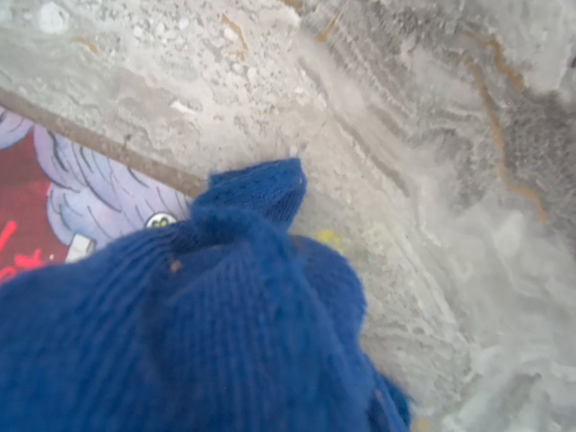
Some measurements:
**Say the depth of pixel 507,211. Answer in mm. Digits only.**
119

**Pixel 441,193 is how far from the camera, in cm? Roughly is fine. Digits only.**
12

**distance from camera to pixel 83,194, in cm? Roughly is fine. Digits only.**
10

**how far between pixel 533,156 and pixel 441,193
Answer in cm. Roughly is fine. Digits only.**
4

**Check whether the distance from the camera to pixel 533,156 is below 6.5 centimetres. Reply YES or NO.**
NO

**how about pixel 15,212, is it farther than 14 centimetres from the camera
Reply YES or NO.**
NO

